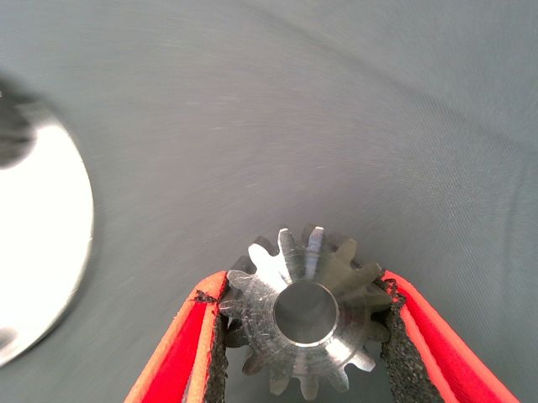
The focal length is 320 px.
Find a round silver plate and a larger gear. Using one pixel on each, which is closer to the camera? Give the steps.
Round silver plate: at (45, 191), depth ≈ 14.2 cm
Larger gear: at (308, 346), depth ≈ 7.4 cm
Compare the depths: 7.4 < 14.2
Closer: larger gear
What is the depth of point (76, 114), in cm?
14.9
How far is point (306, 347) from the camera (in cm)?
7.4
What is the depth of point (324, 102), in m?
0.157
